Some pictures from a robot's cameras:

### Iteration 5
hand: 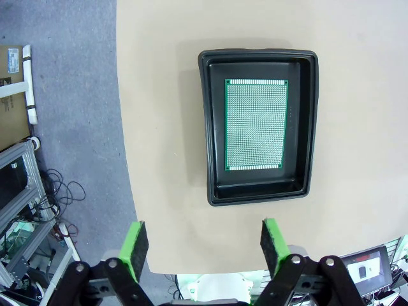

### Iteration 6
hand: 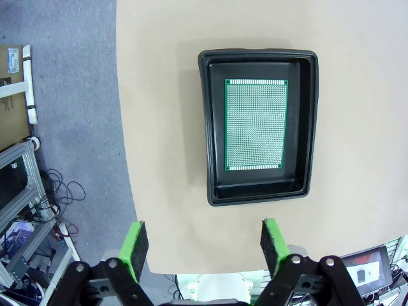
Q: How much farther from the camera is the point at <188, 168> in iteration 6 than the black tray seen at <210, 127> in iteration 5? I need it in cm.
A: 5.0 centimetres
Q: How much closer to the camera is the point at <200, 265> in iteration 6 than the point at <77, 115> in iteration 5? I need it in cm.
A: 76.2 centimetres
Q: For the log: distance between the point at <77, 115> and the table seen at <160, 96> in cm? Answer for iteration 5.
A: Around 110.5 centimetres
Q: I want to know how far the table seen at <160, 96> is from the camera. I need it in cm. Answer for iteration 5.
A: Around 27.1 centimetres
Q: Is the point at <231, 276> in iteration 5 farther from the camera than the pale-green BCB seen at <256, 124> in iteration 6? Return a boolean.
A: True
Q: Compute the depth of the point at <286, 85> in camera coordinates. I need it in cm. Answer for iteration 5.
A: Around 26.4 centimetres
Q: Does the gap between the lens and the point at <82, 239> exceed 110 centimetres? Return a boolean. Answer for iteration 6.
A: True
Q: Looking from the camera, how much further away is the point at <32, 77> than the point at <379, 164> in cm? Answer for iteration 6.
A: Around 71.7 centimetres
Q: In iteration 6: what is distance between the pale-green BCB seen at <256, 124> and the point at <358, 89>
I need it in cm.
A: Around 16.6 centimetres
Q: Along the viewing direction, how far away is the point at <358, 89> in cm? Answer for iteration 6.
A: Around 26.7 centimetres
